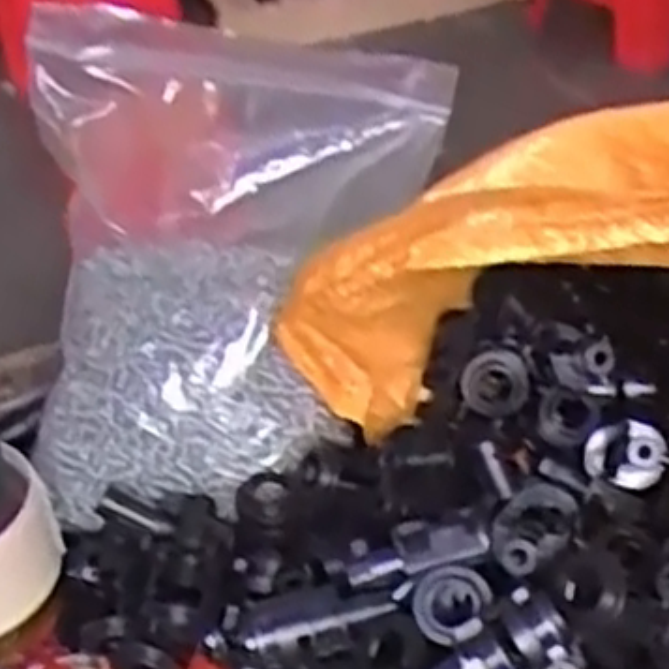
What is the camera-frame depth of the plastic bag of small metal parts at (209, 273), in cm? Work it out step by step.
Opposite edges: (93, 4), (93, 528)
Real size across the line of sight ≈ 20.7 cm
Size in pixels = 528 − 4 = 524 px
Focal length ≈ 1180 px
Distance = focal length × real size ÷ size in pixels = 1180 × 20.7 ÷ 524 = 46.6 cm
